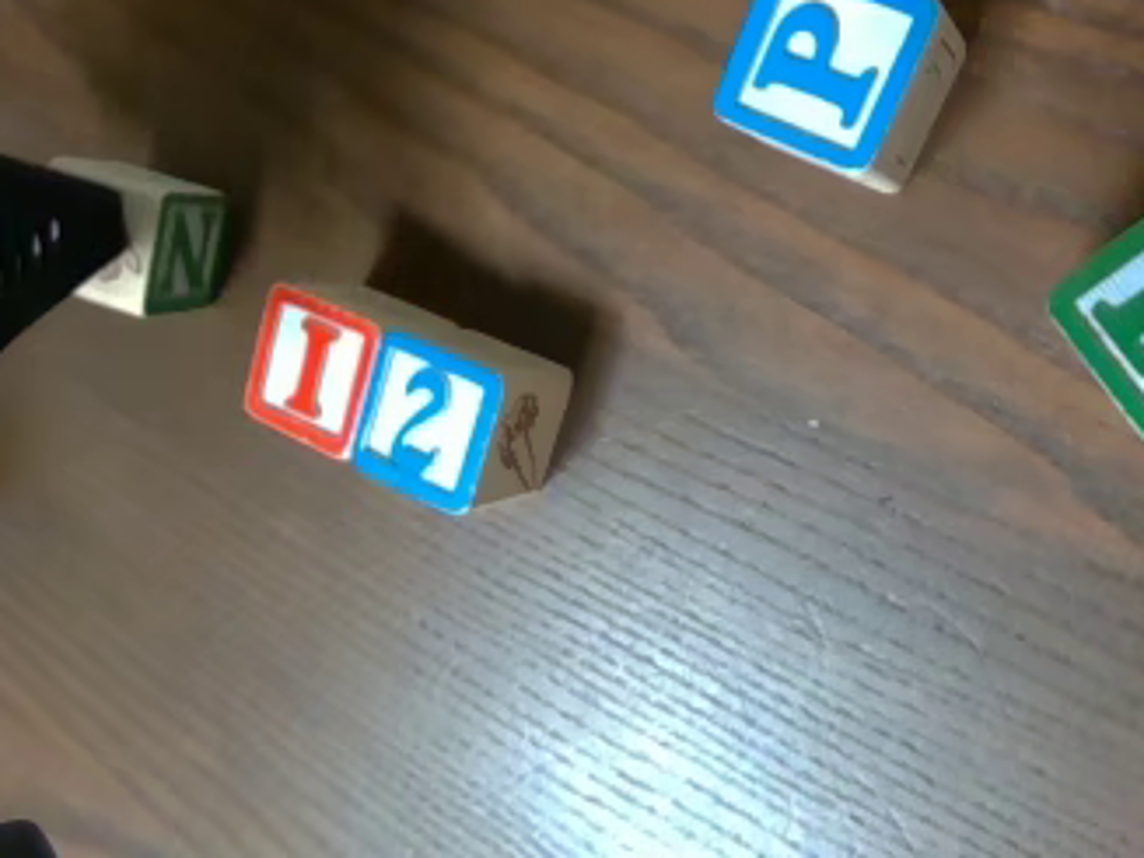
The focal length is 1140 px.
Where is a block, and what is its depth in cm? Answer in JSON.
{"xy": [844, 71], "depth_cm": 18.3}
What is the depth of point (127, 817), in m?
0.319
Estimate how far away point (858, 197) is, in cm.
21.3
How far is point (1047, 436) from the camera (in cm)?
20.4
